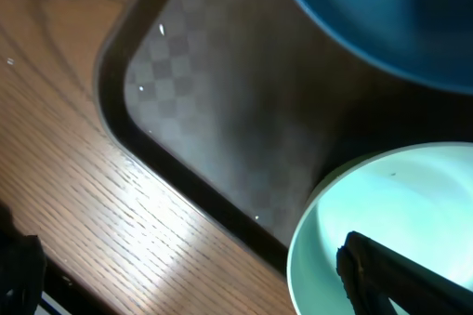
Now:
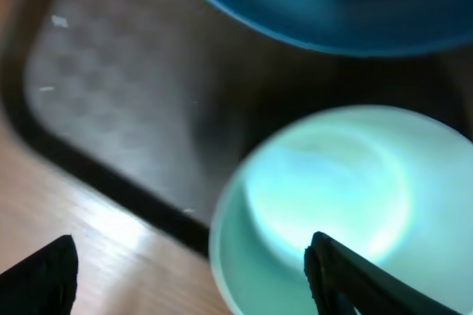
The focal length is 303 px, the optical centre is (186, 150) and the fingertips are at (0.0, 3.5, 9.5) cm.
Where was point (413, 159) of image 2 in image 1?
out of view
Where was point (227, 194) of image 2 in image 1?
[305, 213]
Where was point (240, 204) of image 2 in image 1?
[312, 222]
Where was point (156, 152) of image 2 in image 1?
[231, 157]
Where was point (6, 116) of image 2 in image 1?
[100, 110]
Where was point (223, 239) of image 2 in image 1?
[294, 254]
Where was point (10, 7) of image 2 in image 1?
[119, 14]
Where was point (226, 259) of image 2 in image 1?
[294, 272]
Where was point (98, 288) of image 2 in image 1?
[156, 276]
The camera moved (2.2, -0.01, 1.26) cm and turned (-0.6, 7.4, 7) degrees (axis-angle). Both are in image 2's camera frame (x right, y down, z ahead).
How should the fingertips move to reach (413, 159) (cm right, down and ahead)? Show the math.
In image 1: out of view, so can't triangulate
Depth by eye ≈ 14.9 cm
Right of the camera = (x − centre x) × depth / focal length = (413 − 186) × 14.9 / 303 = 11.2 cm
Down from the camera = (y − centre y) × depth / focal length = (159 − 150) × 14.9 / 303 = 0.4 cm
From the fingertips = (right, down, depth) − fingertips = (11.2, 0.4, 14.9) − (0.0, 3.5, 9.5) = (11.2, -3.1, 5.4) cm
Between the fingers? no
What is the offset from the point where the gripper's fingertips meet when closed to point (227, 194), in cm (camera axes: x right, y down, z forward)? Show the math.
In image 1: (305, 213)
Lens distortion: small
With the camera's turn undone = (305, 213) rotated by (0.6, -7.4, -7) degrees = (268, 195)
Disparity in x = 268 − 227 = 41 px
Pixels from centre = 268 − 186 = 82 px
Depth = (focal length × move right − pixels from centre × move ahead) / disparity = (303 × 2.2 − 82 × 1.26) / 41 = (666.6 − 103.32) / 41 = 563.28 / 41 = 13.7 cm
Right of the camera = (x − centre x) × depth / focal length = (227 − 186) × 13.7 / 303 = 1.9 cm
Down from the camera = (y − centre y) × depth / focal length = (194 − 150) × 13.7 / 303 = 2.0 cm
From the fingertips = (right, down, depth) − fingertips = (1.9, 2.0, 13.7) − (0.0, 3.5, 9.5) = (1.9, -1.5, 4.2) cm
Between the fingers? no
